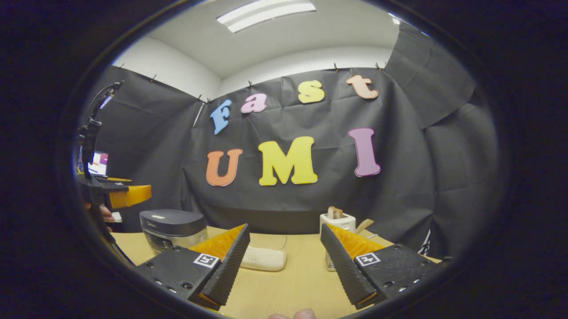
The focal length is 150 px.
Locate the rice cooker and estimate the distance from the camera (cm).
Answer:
(172,228), 30.9 cm

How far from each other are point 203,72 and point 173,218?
2735 mm

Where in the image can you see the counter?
(284,292)

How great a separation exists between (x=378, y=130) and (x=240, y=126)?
97.5 cm

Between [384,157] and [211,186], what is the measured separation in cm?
117.3

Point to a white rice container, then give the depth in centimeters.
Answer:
[263,258], 42.2 centimeters

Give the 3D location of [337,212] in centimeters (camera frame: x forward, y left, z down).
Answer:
(60.2, -25.0, 19.9)

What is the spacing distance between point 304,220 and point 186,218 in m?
0.608

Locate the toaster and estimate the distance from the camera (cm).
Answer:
(338, 220), 54.1 cm

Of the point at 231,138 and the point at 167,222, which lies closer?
the point at 167,222

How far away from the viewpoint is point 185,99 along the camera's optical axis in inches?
43.29

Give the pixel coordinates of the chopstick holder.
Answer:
(329, 262)

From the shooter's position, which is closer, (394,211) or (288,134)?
(394,211)

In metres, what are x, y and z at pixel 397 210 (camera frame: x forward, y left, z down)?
(0.602, -0.655, 0.239)

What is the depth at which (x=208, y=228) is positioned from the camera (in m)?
0.902

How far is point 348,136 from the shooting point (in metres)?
0.761

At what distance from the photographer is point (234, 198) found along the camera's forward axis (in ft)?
3.026

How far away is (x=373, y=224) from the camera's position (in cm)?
66.8

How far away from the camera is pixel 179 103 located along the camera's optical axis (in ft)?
3.406

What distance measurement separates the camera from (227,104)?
1.188m

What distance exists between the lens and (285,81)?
3.401 feet

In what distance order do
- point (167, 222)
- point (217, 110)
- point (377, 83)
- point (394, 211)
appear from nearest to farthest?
point (167, 222) < point (394, 211) < point (377, 83) < point (217, 110)
